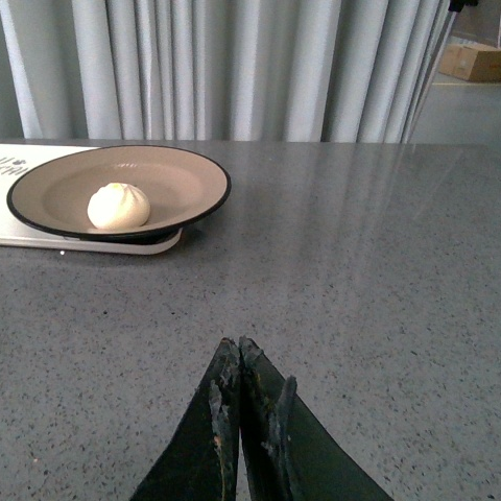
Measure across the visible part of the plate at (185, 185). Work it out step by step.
True size ≈ 21.5 cm
Opposite edges: (7, 194), (229, 194)
Apparent size = 229 − 7 = 222 px
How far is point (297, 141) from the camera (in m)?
0.71
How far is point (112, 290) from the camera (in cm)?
35.6
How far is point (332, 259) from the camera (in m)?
0.40
